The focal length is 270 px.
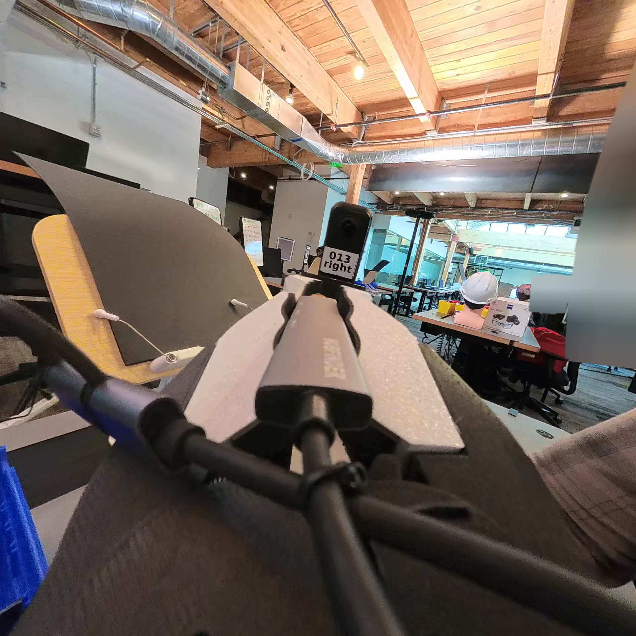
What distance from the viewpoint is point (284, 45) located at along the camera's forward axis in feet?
9.753

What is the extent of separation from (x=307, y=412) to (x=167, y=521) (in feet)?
0.099

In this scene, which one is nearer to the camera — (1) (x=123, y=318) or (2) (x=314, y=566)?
(2) (x=314, y=566)

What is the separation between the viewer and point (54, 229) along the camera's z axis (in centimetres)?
31.4

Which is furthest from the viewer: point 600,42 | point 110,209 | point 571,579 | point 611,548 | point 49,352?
point 600,42

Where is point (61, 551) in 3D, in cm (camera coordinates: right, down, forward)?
(-4.5, 4.1, 4.7)

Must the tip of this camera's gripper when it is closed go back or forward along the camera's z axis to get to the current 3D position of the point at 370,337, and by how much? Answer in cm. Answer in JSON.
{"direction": "back", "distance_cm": 4.7}

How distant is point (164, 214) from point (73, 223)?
17.6 centimetres

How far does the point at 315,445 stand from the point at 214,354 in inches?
2.04

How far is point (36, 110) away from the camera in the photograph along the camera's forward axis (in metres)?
2.911

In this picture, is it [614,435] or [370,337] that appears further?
[614,435]

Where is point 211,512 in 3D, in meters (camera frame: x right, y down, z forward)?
(-0.019, 0.035, 0.048)

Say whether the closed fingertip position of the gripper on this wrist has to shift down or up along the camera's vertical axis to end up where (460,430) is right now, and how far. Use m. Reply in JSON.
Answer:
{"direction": "down", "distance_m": 0.038}

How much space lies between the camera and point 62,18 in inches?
103.87

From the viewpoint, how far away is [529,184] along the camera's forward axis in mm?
3526

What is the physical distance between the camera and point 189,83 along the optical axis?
11.419ft

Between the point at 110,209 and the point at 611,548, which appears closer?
the point at 611,548

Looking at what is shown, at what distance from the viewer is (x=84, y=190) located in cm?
40.4

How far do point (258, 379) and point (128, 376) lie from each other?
29.0cm

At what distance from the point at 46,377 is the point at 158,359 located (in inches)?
10.92

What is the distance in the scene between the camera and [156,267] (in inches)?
15.40

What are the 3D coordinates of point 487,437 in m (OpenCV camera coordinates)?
(0.040, 0.029, 0.064)

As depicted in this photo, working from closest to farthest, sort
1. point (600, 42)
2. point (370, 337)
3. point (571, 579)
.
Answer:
point (571, 579)
point (370, 337)
point (600, 42)

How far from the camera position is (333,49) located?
3.155 meters

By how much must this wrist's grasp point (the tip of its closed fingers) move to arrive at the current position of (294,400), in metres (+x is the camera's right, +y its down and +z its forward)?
(-0.005, 0.029, -0.084)

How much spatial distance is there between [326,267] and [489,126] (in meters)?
4.746

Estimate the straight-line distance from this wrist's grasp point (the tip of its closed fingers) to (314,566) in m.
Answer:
0.112
